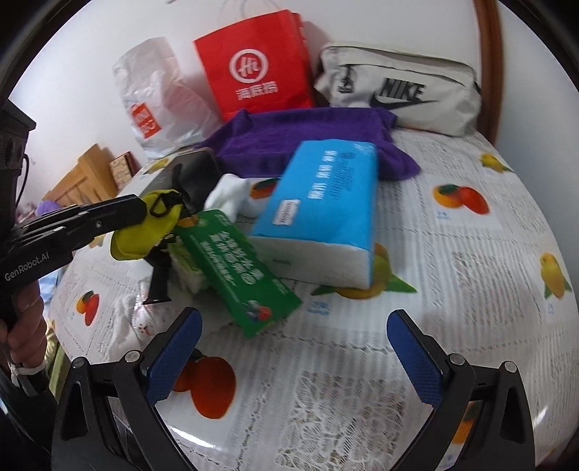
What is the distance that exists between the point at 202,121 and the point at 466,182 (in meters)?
0.569

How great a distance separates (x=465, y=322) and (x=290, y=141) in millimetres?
376

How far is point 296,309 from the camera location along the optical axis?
17.5 cm

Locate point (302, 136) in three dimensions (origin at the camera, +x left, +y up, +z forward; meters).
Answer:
(-0.016, 0.207, 0.382)

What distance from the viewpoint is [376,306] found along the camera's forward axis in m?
0.163

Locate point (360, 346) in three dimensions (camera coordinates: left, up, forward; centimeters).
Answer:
(-4.8, -7.3, 14.6)

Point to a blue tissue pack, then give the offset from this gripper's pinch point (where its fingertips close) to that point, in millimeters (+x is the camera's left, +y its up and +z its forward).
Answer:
(322, 206), offset (-20, 66, 33)

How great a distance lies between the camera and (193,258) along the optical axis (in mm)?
174

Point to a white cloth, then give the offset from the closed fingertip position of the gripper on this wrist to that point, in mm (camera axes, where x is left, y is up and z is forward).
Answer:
(231, 194), offset (69, 94, 102)

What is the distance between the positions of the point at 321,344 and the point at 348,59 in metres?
0.480

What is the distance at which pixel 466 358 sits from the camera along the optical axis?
11.5cm

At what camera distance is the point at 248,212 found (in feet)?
0.853

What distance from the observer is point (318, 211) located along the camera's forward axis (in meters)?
0.160

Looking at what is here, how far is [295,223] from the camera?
159 millimetres

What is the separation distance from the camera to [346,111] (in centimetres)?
37.4

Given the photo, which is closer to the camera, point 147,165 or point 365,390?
point 365,390

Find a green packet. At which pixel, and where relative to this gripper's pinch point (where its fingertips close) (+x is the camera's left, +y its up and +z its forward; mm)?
(235, 268), offset (47, 20, 39)

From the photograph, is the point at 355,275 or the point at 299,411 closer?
the point at 299,411

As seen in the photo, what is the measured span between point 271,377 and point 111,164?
3.616ft

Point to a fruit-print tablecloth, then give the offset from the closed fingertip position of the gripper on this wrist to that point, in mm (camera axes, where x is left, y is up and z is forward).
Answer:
(470, 253), offset (-174, 29, 41)

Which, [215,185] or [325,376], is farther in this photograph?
[215,185]
